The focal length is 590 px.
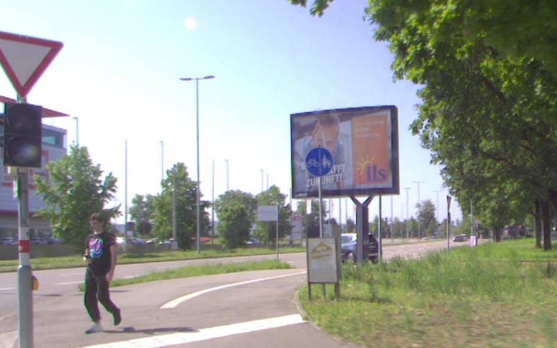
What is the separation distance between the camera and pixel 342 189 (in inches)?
785

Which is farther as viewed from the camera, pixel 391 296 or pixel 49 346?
pixel 391 296

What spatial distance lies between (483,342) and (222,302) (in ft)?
21.4

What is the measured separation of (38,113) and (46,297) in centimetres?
885

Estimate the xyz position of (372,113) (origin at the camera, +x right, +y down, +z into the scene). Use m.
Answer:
(3.13, -1.93, 19.74)

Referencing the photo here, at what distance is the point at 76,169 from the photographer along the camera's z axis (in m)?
61.2

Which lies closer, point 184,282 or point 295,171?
point 184,282

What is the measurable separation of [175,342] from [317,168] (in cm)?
492

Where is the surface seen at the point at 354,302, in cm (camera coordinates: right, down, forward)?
(140, 229, 1080)

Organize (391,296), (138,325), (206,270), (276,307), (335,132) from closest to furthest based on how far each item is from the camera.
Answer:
(138,325) < (276,307) < (391,296) < (335,132) < (206,270)

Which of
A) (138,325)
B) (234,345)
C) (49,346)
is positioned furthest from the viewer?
(138,325)

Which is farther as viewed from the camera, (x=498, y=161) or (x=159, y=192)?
(x=159, y=192)

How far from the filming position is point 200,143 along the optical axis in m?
43.8

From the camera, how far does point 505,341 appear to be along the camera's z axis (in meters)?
6.57

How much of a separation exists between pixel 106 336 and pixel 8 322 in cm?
294

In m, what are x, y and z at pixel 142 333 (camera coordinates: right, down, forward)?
(-1.99, 2.30, 9.14)

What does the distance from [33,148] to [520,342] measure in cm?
618

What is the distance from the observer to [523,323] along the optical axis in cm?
839

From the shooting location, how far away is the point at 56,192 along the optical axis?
59761mm

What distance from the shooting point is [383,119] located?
19.5 m

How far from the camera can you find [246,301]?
12.1 metres

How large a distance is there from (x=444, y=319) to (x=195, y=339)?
149 inches

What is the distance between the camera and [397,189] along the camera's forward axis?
62.9 feet
